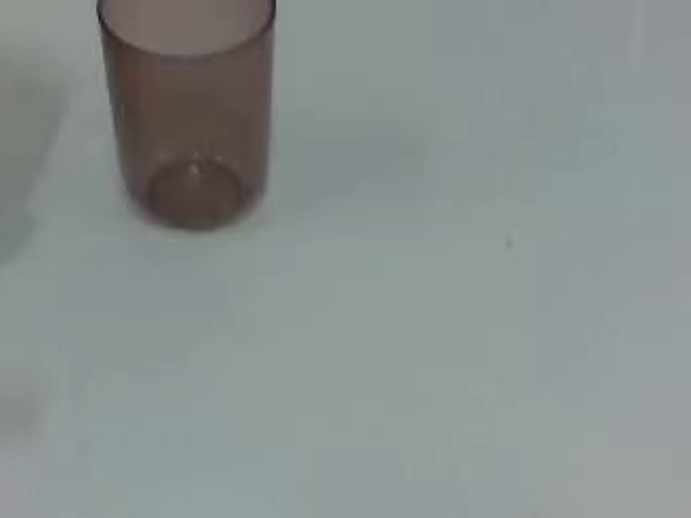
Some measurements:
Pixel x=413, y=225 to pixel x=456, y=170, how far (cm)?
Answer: 4.3cm.
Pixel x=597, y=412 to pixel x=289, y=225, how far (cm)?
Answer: 15.5cm.
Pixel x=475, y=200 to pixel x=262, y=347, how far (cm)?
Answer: 13.0cm.
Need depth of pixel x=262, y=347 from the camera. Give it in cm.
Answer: 51.6cm.
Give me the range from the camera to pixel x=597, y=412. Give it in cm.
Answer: 50.2cm.
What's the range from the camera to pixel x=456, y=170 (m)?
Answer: 0.600m.
